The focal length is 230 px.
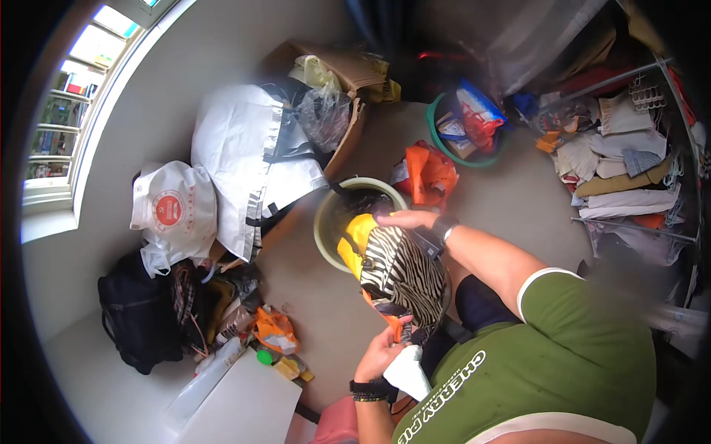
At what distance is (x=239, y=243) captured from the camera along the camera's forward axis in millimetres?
609

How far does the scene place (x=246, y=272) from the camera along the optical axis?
1118mm

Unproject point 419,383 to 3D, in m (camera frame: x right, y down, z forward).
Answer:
(0.075, 0.234, 0.287)

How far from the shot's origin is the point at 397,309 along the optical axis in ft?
1.391

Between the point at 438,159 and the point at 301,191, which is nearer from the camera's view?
the point at 301,191

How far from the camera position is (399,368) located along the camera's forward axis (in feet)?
1.077

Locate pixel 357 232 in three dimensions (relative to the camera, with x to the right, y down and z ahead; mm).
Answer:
(-32, 3, 576)

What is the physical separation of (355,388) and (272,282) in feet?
3.220

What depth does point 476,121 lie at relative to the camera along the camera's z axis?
0.797 metres

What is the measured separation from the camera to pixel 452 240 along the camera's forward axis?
0.401 m

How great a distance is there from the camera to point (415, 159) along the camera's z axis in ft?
2.800

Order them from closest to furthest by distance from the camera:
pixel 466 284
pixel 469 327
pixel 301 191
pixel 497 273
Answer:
pixel 497 273 < pixel 469 327 < pixel 301 191 < pixel 466 284

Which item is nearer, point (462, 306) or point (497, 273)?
point (497, 273)

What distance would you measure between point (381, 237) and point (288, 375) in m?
1.102

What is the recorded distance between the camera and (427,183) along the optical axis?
96.9cm

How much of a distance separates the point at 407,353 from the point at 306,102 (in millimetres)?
676

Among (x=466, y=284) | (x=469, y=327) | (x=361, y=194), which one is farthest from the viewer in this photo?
(x=361, y=194)

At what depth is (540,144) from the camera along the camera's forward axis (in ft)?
2.867

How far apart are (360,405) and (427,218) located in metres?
0.388

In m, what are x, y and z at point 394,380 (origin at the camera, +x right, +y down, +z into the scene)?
(0.041, 0.255, 0.328)

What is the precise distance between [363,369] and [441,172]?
838mm

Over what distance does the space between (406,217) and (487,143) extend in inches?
24.82
